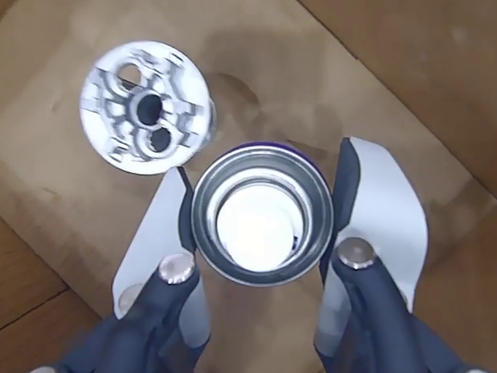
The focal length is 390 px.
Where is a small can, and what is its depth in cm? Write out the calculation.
Position in the image: (262, 215)
Edges: (191, 214), (332, 214)
Size in the image = 332 - 191 = 141 px
True size ~ 3.8 cm
Distance from the camera = focal length * true size / size in the image = 390 * 3.8 / 141 = 10.5 cm
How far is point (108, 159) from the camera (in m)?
0.17
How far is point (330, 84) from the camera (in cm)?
22.5
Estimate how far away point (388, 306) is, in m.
0.07
